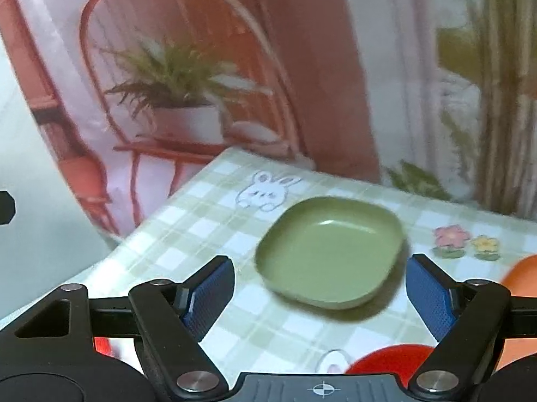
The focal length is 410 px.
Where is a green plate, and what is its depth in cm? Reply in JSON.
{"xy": [330, 251], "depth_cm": 45.2}
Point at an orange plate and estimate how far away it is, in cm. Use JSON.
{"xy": [532, 276], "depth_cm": 36.0}
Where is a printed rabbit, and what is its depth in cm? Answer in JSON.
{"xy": [266, 193], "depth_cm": 56.7}
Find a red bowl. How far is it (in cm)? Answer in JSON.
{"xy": [399, 359], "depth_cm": 28.9}
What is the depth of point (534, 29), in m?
0.350
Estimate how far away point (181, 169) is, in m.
0.780
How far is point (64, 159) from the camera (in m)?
0.887
